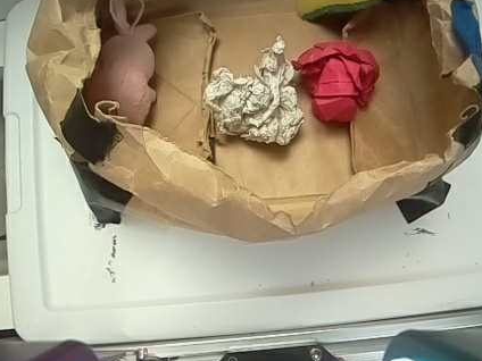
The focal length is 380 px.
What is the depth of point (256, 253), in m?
0.282
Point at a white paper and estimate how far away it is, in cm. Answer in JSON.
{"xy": [255, 100], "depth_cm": 24.6}
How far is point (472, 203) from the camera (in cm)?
27.8
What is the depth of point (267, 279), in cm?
28.1
